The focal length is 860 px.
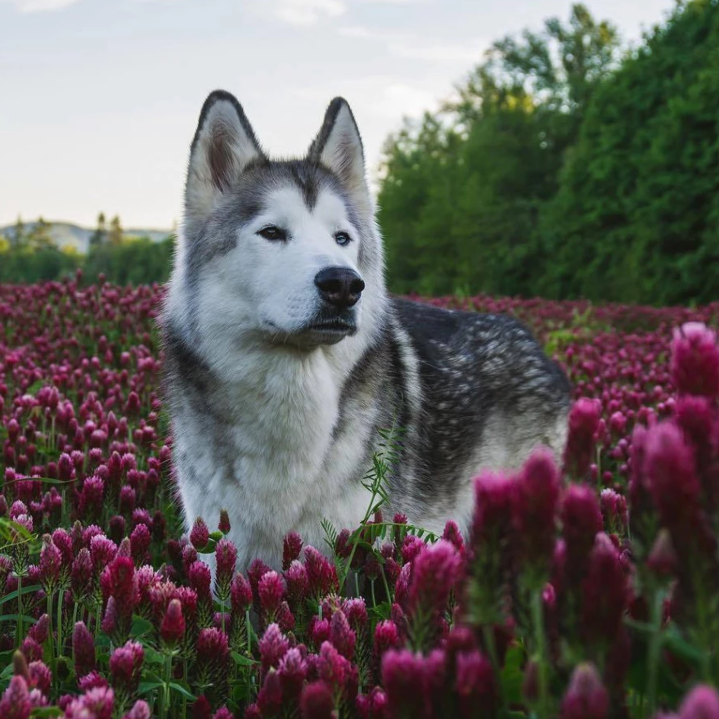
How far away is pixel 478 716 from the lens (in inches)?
50.1

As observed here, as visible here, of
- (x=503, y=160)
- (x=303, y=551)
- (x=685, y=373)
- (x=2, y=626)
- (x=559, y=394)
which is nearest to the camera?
(x=685, y=373)

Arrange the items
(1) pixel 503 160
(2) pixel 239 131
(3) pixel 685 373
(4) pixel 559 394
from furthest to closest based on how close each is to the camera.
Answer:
1. (1) pixel 503 160
2. (4) pixel 559 394
3. (2) pixel 239 131
4. (3) pixel 685 373

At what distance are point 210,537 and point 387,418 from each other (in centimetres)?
156

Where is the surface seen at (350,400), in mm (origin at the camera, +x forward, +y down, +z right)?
(4274, 204, -45)

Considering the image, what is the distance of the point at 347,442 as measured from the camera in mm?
4142

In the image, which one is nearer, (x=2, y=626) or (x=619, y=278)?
(x=2, y=626)

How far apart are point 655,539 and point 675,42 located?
3452 cm

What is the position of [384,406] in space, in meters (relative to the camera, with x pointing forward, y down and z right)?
(4.52, 0.25, 0.13)

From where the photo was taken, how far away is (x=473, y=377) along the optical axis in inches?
222

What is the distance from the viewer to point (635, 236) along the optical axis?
29215 mm

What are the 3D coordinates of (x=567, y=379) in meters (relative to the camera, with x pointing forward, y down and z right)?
(6.55, 0.16, 1.59)

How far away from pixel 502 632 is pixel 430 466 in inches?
139

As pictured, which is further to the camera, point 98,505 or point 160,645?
point 98,505

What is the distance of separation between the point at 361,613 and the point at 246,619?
0.38 meters

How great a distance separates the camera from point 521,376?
597 cm

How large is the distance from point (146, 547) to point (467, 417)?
8.64ft

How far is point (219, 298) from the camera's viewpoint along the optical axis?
13.8ft

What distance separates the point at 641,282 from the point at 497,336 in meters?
23.0

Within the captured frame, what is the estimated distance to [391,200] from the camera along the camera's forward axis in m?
51.3

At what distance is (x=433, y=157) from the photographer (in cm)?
5520

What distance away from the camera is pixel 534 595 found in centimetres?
116

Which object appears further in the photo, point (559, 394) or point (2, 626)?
point (559, 394)
